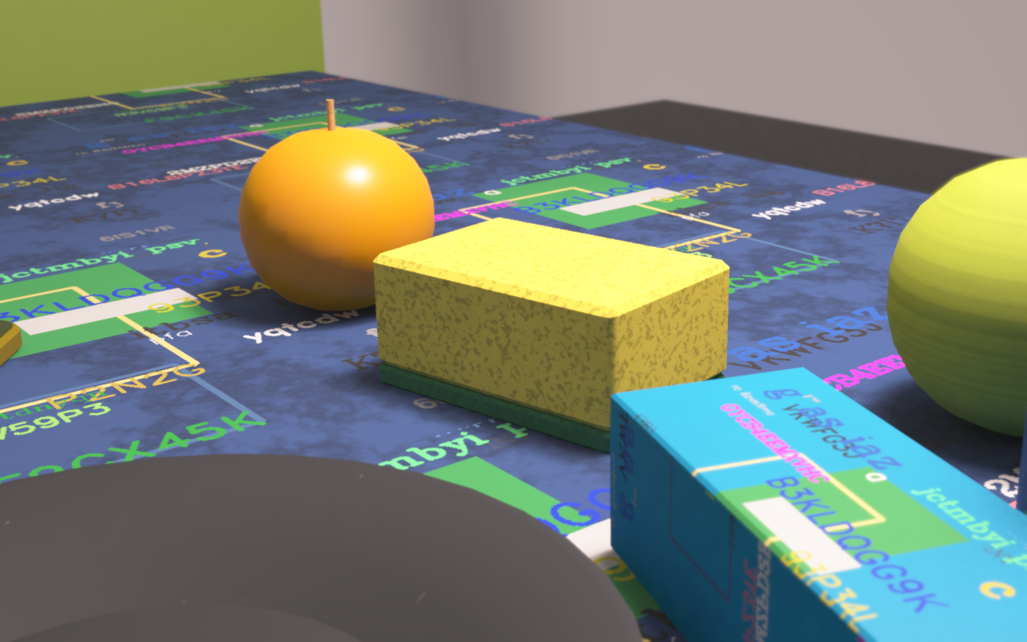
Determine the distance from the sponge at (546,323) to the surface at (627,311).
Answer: roughly 2.2 cm
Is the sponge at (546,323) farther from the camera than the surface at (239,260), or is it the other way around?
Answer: the surface at (239,260)
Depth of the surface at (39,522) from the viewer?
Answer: roughly 28.2 cm
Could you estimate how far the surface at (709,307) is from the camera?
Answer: roughly 36.6 cm
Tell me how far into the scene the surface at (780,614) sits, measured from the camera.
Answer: roughly 21.9 cm
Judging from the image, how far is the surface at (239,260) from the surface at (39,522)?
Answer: roughly 25.5 cm
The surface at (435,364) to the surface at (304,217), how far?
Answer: roughly 8.1 cm
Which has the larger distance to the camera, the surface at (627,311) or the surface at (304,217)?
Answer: the surface at (304,217)
